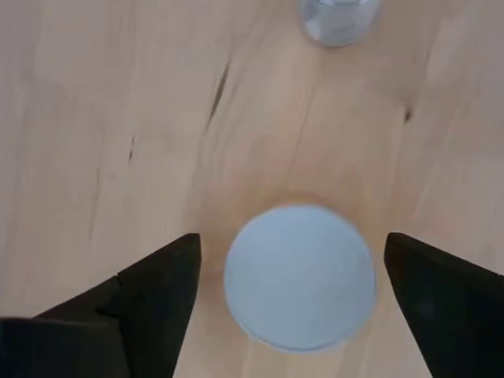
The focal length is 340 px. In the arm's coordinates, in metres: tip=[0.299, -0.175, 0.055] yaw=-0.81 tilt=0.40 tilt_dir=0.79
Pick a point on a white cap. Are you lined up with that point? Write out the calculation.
White cap: pixel (301, 275)
Where the gripper would land: (289, 251)
Offset right in the image: about 0.003 m
Offset up in the image: about -0.006 m
Image right, in the arm's axes = (cos(yaw), sin(yaw)) = (cos(-0.81), sin(-0.81)) = (0.689, -0.724)
Image up, in the arm's axes = (-sin(yaw), cos(yaw)) = (0.724, 0.689)
Move = offset right * image right + offset up * image up = 0.003 * (0.689, -0.724) + (-0.006) * (0.724, 0.689) = (-0.002, -0.006) m
Target = tip + move = (0.299, -0.175) + (-0.002, -0.006) = (0.297, -0.181) m
Length of the move = sqrt((-0.002)^2 + (-0.006)^2) = 0.006 m
Lined up (within 0.02 m)? 0.006 < 0.02, so yes
